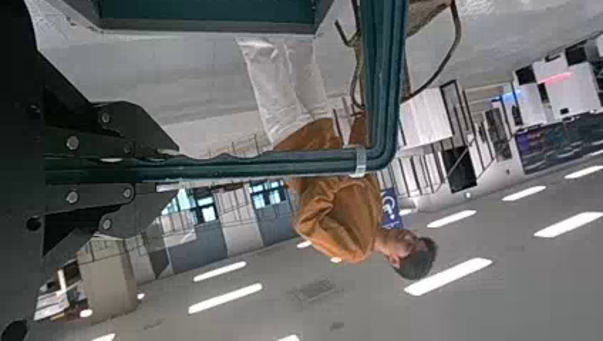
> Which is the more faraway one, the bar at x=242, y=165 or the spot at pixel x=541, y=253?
The spot at pixel x=541, y=253 is deeper.
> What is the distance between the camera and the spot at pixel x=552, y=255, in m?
Around 3.470 metres.
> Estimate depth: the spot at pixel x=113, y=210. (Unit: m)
Maybe 0.157 metres.
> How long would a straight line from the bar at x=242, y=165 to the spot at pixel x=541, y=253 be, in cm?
About 450.0 centimetres, straight-line.
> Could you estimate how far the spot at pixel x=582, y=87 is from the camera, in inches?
The depth is 184.9 inches.
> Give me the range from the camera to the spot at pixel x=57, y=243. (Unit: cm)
Maybe 14.1 centimetres.
